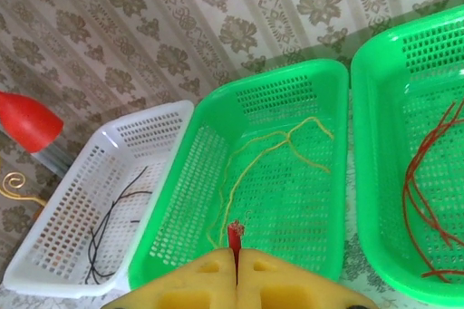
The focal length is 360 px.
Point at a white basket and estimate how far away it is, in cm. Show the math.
Position in the image: (51, 265)
Endpoints: (51, 296), (171, 103)
Size in the image = sqrt((171 - 51)**2 + (296 - 103)**2) = 227 px
Physical size ~ 35.2 cm
Depth = focal length * physical size / size in the image = 360 * 35.2 / 227 = 55.8 cm
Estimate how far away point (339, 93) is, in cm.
46.3
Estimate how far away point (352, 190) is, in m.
0.438
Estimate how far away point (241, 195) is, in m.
0.555
